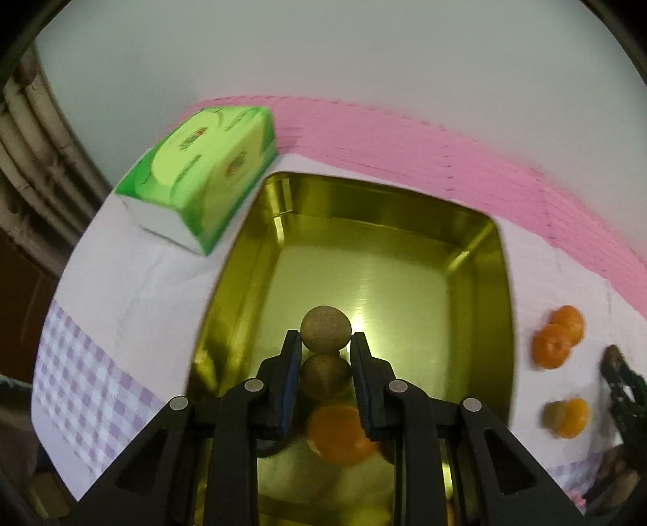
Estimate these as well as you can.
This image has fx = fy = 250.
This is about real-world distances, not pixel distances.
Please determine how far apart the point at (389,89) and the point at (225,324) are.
About 0.34 metres
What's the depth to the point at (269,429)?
About 0.06 metres
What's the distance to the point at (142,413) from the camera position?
About 0.13 metres
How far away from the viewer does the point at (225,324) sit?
About 0.15 metres
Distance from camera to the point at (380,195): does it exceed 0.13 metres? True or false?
True
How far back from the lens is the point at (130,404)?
About 0.13 metres
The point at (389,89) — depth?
About 0.26 metres
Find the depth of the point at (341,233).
About 0.20 metres
